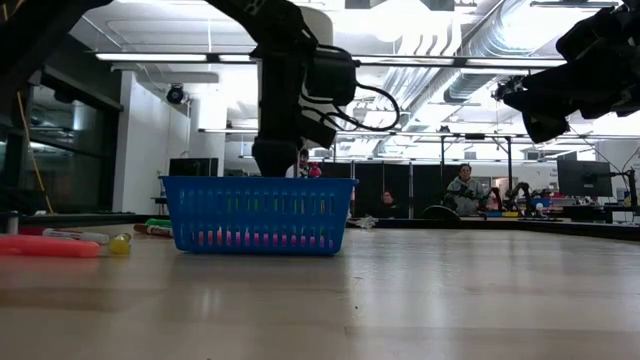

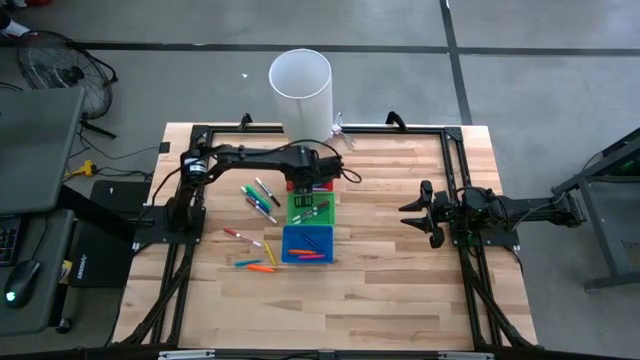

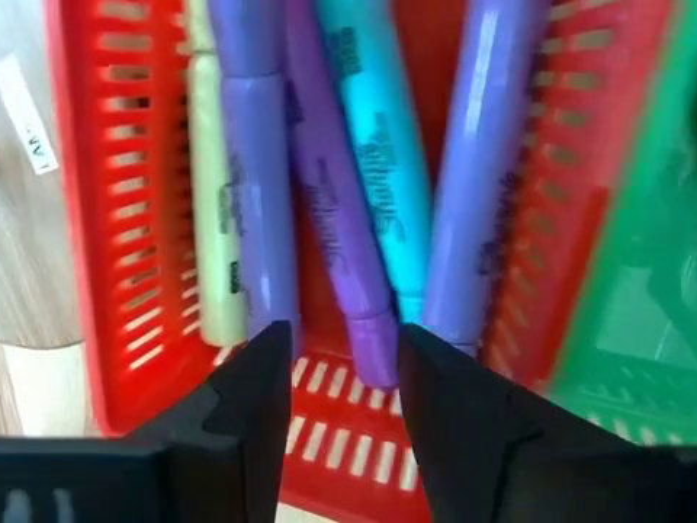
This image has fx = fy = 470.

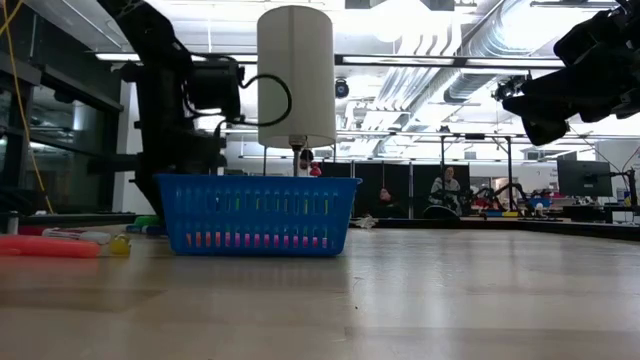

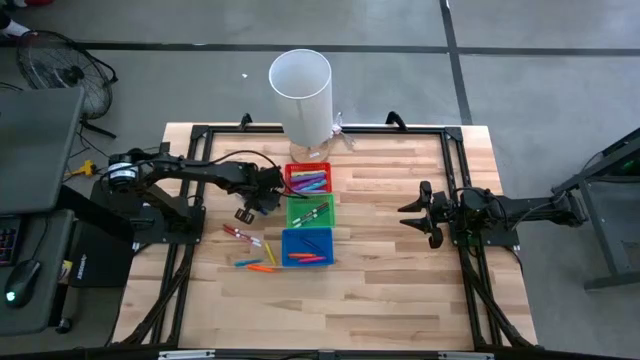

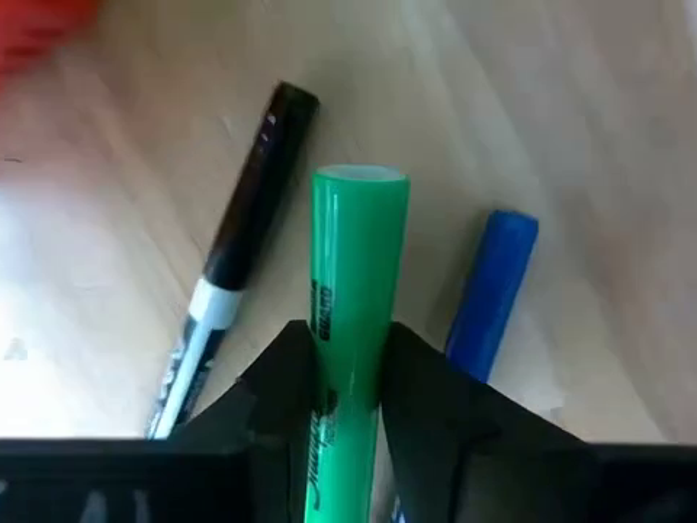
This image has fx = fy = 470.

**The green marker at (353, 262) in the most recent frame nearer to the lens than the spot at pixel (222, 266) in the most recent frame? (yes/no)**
Yes.

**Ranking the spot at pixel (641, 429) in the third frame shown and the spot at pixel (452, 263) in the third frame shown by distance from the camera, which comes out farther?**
The spot at pixel (641, 429) in the third frame shown.

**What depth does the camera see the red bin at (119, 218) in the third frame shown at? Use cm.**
~12.4 cm.

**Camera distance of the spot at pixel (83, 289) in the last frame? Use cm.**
~11.9 cm.

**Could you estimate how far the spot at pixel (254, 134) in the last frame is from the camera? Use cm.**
~10.4 cm.

